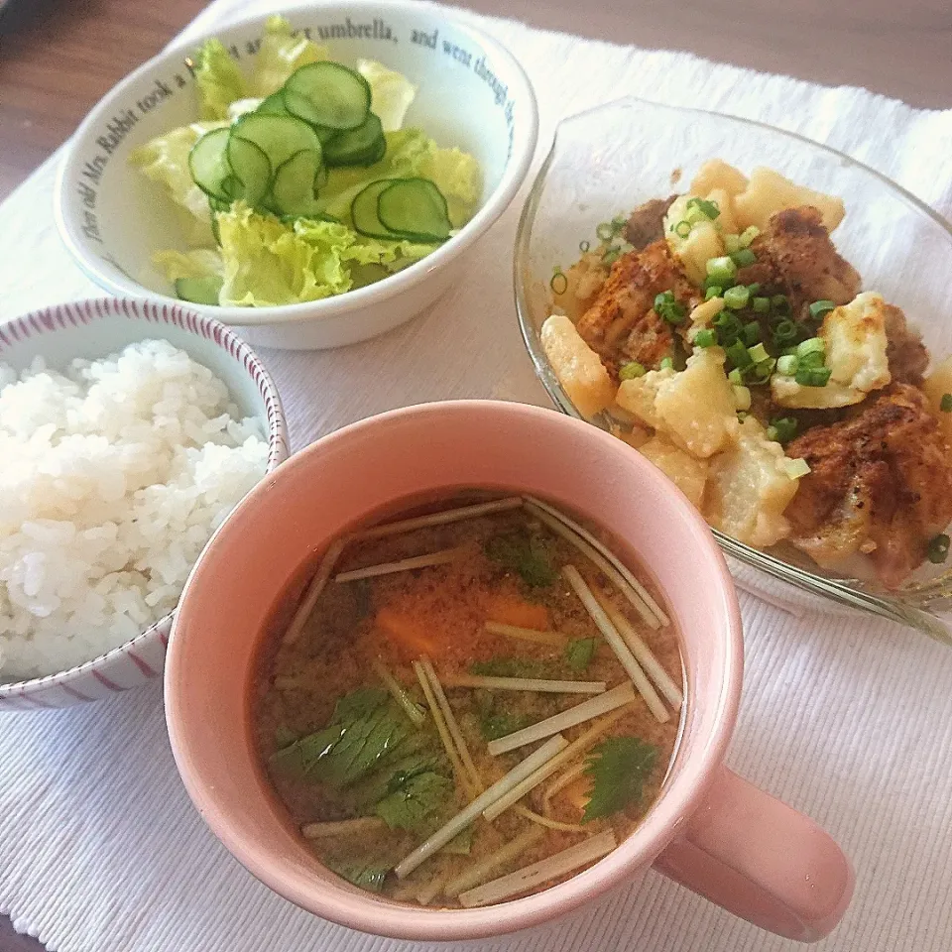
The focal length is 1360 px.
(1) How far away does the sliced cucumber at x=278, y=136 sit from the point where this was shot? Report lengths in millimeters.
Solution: Approx. 432 mm.
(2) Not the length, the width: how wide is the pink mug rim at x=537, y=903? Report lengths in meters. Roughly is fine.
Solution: Approx. 0.10 m.
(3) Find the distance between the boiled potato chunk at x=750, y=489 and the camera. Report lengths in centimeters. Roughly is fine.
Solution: Approx. 35 cm.
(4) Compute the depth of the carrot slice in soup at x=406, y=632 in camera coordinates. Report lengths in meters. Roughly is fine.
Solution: Approx. 0.31 m.
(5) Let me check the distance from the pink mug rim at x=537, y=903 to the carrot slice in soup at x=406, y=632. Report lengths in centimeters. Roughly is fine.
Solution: Approx. 9 cm.
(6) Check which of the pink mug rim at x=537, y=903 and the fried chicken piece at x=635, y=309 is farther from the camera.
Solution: The fried chicken piece.
